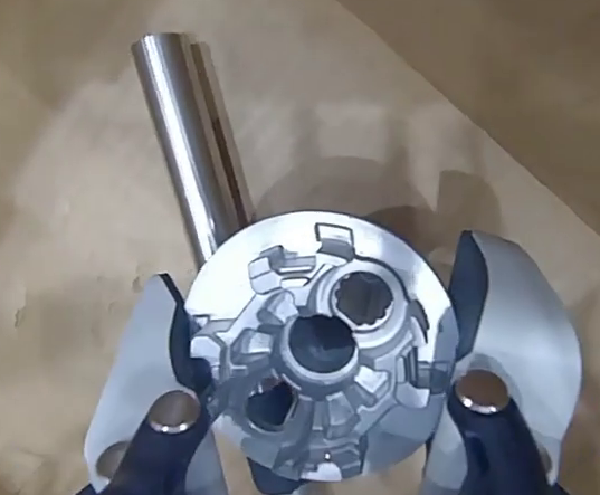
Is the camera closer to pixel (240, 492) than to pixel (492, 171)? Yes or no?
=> No.
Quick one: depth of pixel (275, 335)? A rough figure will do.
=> 112 mm.
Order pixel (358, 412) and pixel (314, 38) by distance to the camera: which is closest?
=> Pixel (358, 412).
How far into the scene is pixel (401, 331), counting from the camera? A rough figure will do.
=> 103 mm.
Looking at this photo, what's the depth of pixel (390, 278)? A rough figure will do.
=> 105 mm.
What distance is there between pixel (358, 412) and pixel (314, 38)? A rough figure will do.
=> 106 mm.
